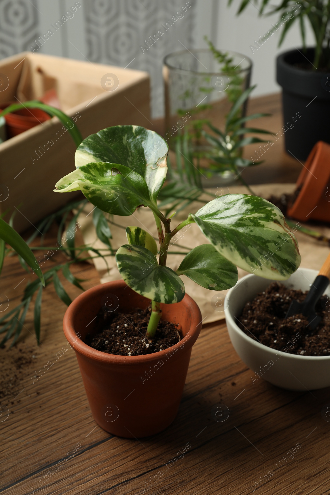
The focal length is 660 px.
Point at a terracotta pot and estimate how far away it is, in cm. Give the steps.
Pixel: (131, 376)
Edges: (109, 283), (151, 434)
Size in pixels = √((151 - 109)² + (434 - 283)²) = 157 px
Real size ≈ 12.5 cm
Depth = focal length × real size / size in pixels = 660 × 12.5 / 157 = 52.5 cm
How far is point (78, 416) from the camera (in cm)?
56.1
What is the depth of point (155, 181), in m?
0.477
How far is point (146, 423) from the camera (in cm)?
53.1
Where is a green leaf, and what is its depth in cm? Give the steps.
Pixel: (251, 234)
Edges: (205, 205), (297, 267)
Size in pixels = √((297 - 205)² + (267 - 205)²) = 111 px
Real size ≈ 7.5 cm
Depth = focal length × real size / size in pixels = 660 × 7.5 / 111 = 44.6 cm
